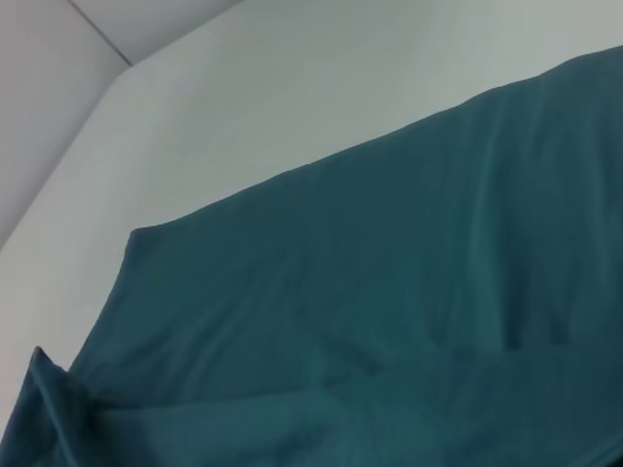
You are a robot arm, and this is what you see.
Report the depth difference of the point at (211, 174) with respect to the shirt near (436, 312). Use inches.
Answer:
13.0
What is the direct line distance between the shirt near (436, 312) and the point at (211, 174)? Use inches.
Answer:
14.9
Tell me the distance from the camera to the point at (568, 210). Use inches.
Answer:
16.8
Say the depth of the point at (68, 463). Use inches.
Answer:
22.8
